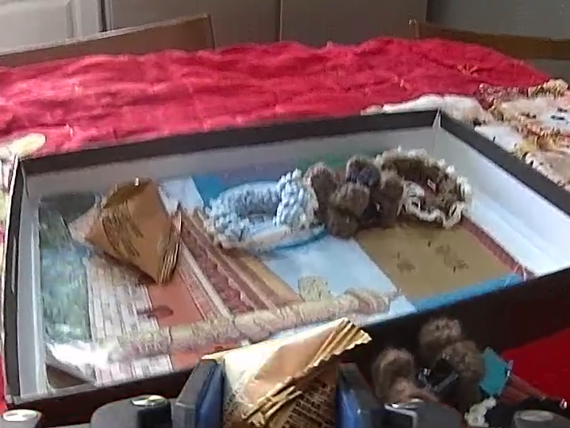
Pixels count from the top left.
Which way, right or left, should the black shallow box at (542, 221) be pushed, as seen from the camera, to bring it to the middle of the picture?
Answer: Left.
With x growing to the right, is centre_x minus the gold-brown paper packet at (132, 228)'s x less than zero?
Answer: No.
